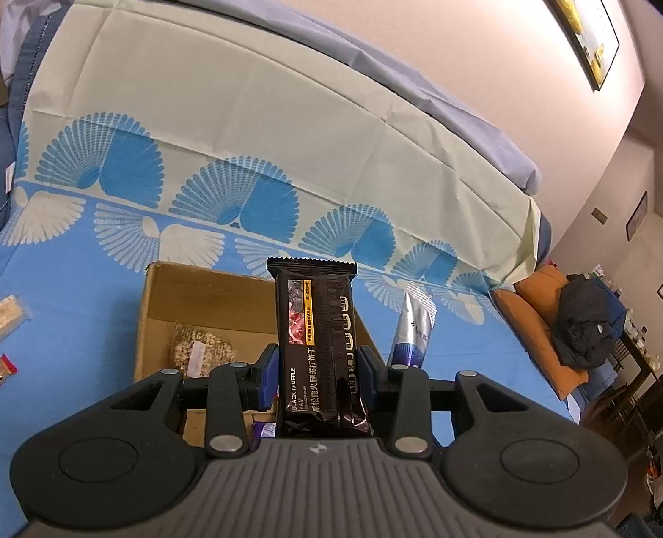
Query: what depth is the black cracker packet at (x=317, y=332) at
(Unit: mm) No need to be exact. Answer in JSON.
Result: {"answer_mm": 154}
Query: Camera-to-blue fan-patterned cover at (x=96, y=323) range, in mm? No need to be exact. Answer in JSON.
Result: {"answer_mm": 340}
Query: Nearer to camera: the pouch at (x=413, y=328), or point (x=488, y=365)? Answer in JSON.
Result: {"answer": "pouch at (x=413, y=328)"}
Query: For this image, determine the depth of the open cardboard box at (x=160, y=297). (Unit: mm) No need to be exact. Answer in JSON.
Result: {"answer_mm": 352}
Query: How far is point (x=485, y=306) from where the picture was taken, in mm? No need to be exact. Answer in JSON.
Result: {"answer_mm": 1071}
Query: the depth at point (x=402, y=267), in mm? No need to be exact. Answer in JSON.
Result: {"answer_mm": 897}
